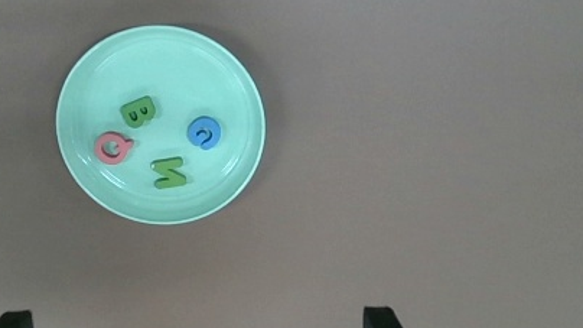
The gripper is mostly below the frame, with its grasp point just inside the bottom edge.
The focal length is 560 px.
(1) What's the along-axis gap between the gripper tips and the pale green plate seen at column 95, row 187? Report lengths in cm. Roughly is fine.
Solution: 39 cm.
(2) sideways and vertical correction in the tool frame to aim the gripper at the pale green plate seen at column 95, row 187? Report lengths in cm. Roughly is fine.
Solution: Left by 12 cm, down by 6 cm.
